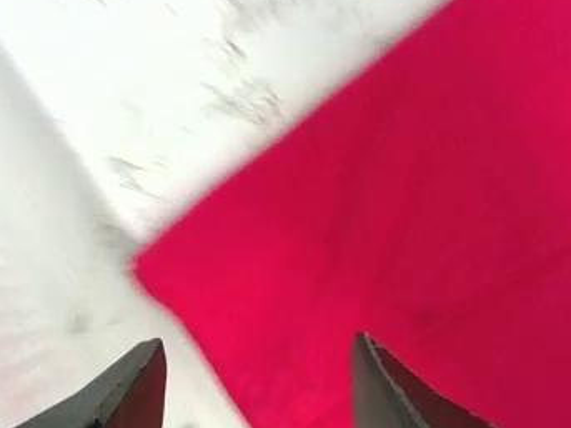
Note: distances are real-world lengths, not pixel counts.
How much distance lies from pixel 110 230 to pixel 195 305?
0.174 ft

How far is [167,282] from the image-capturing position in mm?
291

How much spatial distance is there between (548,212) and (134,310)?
18.2cm

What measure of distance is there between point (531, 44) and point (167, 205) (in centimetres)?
16.0

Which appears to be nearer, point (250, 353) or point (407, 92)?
point (407, 92)

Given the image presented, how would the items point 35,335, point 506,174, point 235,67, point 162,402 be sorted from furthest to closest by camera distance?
1. point 35,335
2. point 235,67
3. point 506,174
4. point 162,402

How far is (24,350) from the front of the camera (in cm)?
31.3

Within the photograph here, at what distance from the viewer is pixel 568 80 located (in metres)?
0.25

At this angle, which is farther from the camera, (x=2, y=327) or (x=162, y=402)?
(x=2, y=327)

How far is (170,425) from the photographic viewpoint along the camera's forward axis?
29.7cm

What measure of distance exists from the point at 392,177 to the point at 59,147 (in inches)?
6.01

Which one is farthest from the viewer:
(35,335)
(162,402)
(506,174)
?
(35,335)

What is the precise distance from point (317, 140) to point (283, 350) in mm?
90

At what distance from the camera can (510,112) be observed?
0.826 feet

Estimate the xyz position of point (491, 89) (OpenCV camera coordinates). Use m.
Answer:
(0.077, -0.047, 0.253)

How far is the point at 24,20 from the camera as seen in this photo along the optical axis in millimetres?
302

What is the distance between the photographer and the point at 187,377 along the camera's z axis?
294mm

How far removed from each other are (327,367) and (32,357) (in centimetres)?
14.7

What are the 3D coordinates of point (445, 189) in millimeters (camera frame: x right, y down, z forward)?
(62, -9, 259)

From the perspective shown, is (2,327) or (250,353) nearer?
(250,353)

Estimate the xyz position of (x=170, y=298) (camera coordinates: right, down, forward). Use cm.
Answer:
(-5.2, 3.8, 29.1)

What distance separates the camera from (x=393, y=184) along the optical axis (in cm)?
26.4

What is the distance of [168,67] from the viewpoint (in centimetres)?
28.7
